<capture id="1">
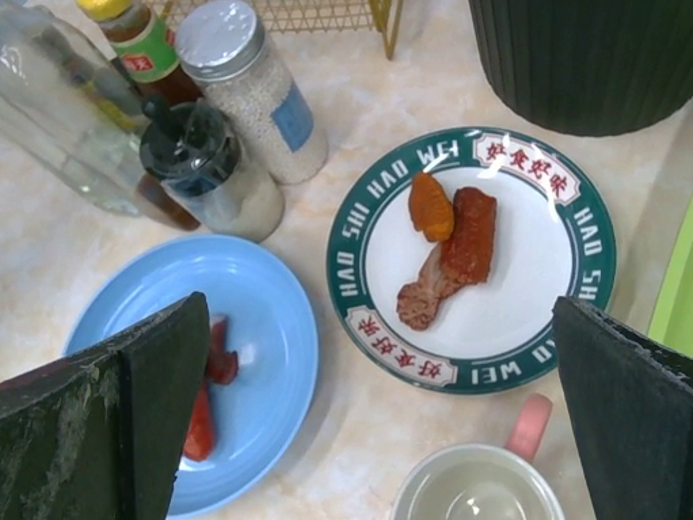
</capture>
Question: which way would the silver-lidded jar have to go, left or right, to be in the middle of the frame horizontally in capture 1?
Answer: right

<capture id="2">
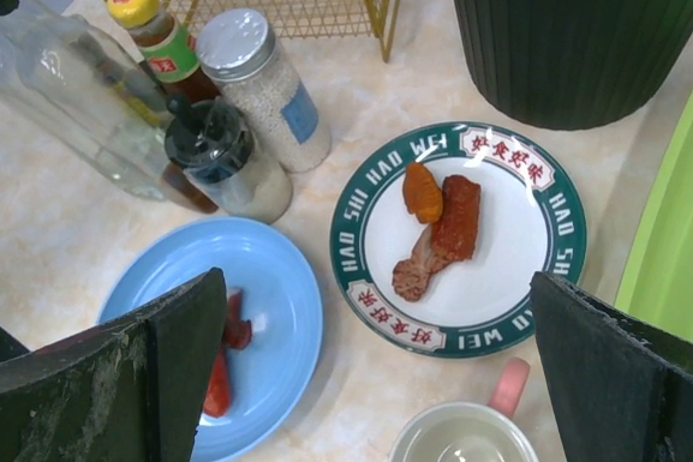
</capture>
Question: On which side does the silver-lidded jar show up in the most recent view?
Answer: left

